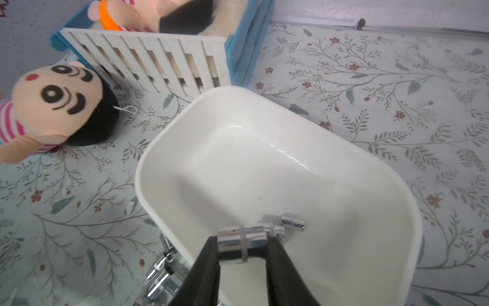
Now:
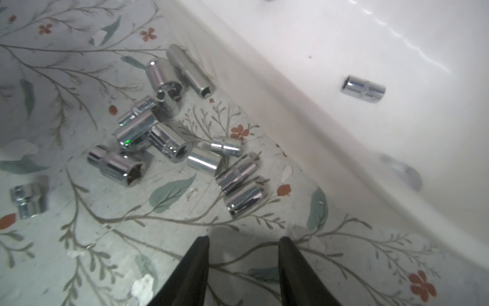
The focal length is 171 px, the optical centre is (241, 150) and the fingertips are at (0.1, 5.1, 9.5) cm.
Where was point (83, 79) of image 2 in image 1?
[123, 242]
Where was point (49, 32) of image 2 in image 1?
[100, 209]
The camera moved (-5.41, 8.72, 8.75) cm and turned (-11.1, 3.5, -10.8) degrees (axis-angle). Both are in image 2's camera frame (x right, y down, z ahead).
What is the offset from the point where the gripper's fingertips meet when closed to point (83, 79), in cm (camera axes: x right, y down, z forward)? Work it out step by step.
Match in image 1: (123, 242)
Lens distortion: small, but non-square pixels can throw off triangulation
Depth ≈ 13.4 cm
Right of the camera ≈ -12.4 cm
Down from the camera ≈ -5.1 cm
From the fingertips = (right, down, depth) - fingertips = (-12.4, -5.1, 13.4) - (0.1, 5.1, 9.5) = (-12.5, -10.2, 3.9) cm
Between the fingers? no
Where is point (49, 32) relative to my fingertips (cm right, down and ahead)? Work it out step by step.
Match in image 1: (100, 209)
Lens distortion: small, but non-square pixels can throw off triangulation
Depth ≈ 14.8 cm
Right of the camera ≈ -16.8 cm
Down from the camera ≈ -9.5 cm
From the fingertips = (right, down, depth) - fingertips = (-16.8, -9.5, 14.8) - (0.1, 5.1, 9.5) = (-16.9, -14.6, 5.3) cm
Between the fingers? no
